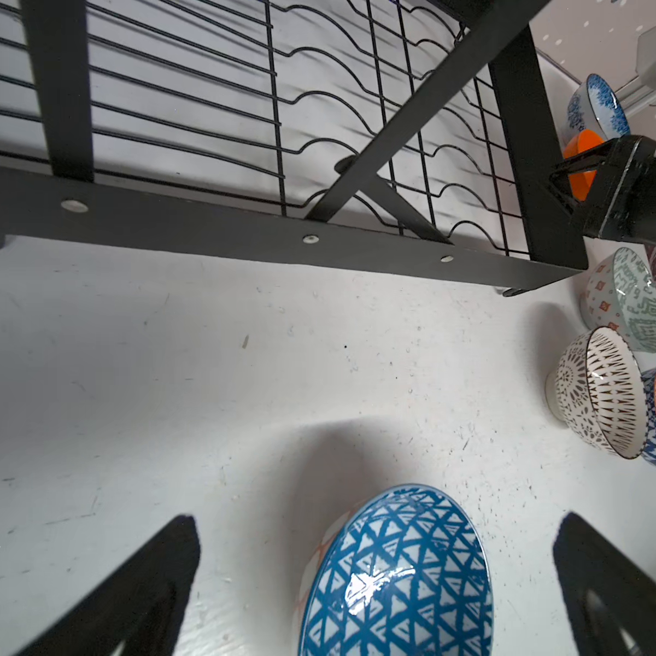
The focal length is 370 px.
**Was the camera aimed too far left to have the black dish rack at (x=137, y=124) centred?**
No

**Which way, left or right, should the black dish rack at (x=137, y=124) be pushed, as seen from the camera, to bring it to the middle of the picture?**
Right

